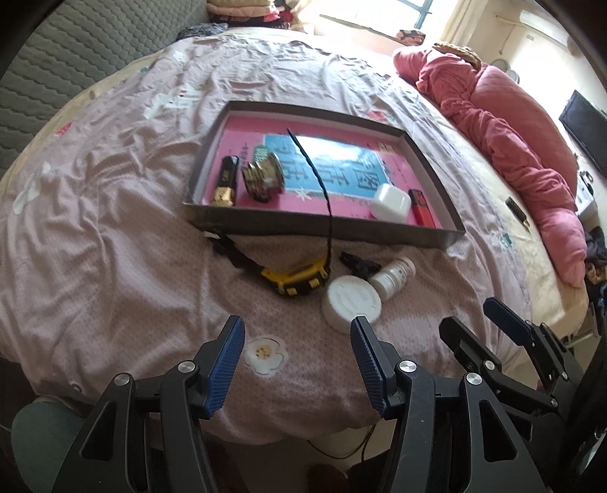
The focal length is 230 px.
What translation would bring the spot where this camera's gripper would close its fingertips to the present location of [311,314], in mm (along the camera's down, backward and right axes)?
(9, -55, 10)

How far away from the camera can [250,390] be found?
6.00 inches

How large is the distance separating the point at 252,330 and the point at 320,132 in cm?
29.7

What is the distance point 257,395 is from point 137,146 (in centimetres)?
33.2

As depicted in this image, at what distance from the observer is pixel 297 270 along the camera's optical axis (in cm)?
19.6

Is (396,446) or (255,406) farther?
(255,406)

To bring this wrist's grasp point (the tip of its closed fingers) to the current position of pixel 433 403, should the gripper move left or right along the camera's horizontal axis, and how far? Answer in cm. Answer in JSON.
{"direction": "right", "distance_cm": 4.2}

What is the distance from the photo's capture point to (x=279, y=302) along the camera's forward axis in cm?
18.6

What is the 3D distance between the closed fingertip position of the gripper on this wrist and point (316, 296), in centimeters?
6.5

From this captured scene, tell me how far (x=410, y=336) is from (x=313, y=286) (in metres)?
0.107

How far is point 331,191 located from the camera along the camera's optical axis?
0.252m

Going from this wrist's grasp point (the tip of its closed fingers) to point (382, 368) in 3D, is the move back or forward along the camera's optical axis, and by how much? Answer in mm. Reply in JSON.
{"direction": "back", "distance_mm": 55}

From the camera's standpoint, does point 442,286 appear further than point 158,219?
Yes

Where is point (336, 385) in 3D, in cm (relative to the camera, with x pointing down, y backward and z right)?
(10.1, -16.9, 3.0)

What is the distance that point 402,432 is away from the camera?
0.154 ft

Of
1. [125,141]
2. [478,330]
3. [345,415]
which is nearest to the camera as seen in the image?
[345,415]

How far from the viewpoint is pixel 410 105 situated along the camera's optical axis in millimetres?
527

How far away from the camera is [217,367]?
0.252ft

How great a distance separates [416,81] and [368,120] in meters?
0.791

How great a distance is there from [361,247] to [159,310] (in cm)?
19.2

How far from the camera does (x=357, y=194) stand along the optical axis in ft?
0.851

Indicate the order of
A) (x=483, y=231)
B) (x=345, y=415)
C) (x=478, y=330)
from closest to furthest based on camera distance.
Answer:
(x=345, y=415)
(x=478, y=330)
(x=483, y=231)

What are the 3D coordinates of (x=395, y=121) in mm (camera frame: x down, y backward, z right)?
(-308, -425, 214)

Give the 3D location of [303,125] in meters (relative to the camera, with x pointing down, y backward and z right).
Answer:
(-0.207, -0.320, 0.006)

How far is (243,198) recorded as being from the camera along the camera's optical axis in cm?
22.4

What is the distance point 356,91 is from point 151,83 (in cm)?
49.5

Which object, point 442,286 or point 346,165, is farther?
point 346,165
